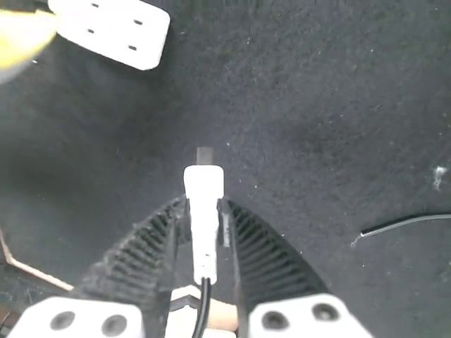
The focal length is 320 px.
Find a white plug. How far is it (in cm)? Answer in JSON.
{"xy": [204, 179], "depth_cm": 12.2}
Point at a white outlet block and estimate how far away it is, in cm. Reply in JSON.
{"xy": [125, 31], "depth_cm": 16.3}
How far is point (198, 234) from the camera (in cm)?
12.7
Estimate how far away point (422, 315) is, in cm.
23.5
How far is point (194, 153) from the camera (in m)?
0.20
